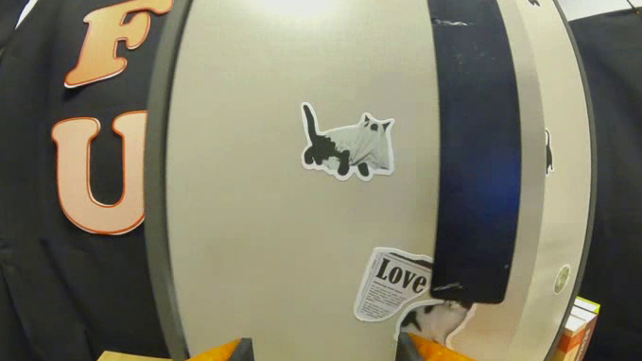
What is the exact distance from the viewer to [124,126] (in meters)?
0.564

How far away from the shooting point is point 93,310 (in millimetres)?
591

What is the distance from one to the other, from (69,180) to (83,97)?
0.750ft

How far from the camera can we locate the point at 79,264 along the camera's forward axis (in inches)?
22.54

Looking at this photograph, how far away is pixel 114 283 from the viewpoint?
598mm

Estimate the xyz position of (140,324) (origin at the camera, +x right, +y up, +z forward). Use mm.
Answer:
(-492, -429, 622)

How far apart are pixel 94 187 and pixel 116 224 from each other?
11.5 cm

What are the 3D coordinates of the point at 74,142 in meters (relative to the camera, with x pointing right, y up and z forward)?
(-0.586, 0.119, 0.540)

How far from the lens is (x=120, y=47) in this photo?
1.873 feet

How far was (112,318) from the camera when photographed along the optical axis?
605mm

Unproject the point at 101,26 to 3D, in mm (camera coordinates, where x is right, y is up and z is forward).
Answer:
(-591, 493, 556)

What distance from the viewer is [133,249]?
60.0cm

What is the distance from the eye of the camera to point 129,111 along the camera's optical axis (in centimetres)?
57.0

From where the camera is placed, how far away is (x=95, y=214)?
0.571m

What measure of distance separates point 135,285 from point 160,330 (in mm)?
162
